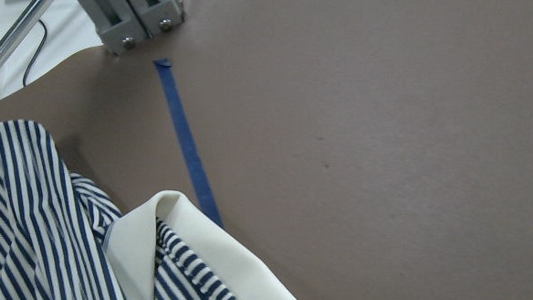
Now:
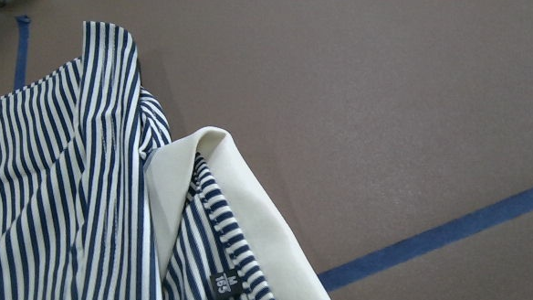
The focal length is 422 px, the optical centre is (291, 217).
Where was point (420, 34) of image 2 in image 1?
out of view
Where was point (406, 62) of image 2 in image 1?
out of view
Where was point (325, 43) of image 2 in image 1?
out of view
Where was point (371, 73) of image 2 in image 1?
out of view
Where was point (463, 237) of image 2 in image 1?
out of view
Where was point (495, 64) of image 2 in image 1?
out of view
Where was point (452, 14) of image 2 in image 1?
out of view
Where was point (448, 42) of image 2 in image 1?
out of view
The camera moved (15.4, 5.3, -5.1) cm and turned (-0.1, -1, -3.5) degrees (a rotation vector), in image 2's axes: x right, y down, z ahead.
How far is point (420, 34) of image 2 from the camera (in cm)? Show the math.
In image 1: out of view, so can't triangulate
Estimated depth: about 25.9 cm
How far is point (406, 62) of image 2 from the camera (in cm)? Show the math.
In image 1: out of view, so can't triangulate
Estimated depth: about 25.0 cm
